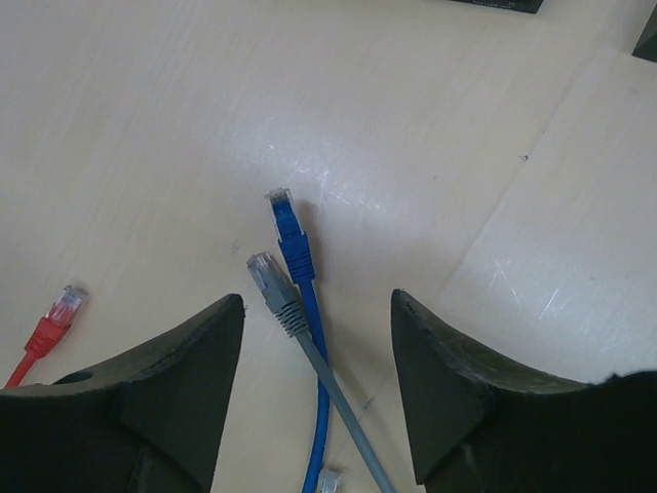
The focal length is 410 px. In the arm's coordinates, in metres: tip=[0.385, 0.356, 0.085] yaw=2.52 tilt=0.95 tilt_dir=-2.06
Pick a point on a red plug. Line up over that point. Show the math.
Red plug: pixel (53, 326)
Going straight down, the gripper lands at: (338, 295)
Gap right in the image ~ -0.158 m
Gap up in the image ~ -0.016 m
Image right, in the arm's axes = (cos(yaw), sin(yaw)) = (cos(2.52), sin(2.52)) = (-0.813, 0.582)
Image up, in the arm's axes = (-sin(yaw), cos(yaw)) = (-0.582, -0.813)
Move = gap right * image right + gap up * image up = -0.158 * (-0.813, 0.582) + (-0.016) * (-0.582, -0.813) = (0.138, -0.079) m
Target = tip + move = (0.385, 0.356) + (0.138, -0.079) = (0.523, 0.277) m
Length of the move = sqrt(0.138**2 + (-0.079)**2) = 0.159 m
Lined up before moving (within 0.02 m)? 0.159 >= 0.02, so no
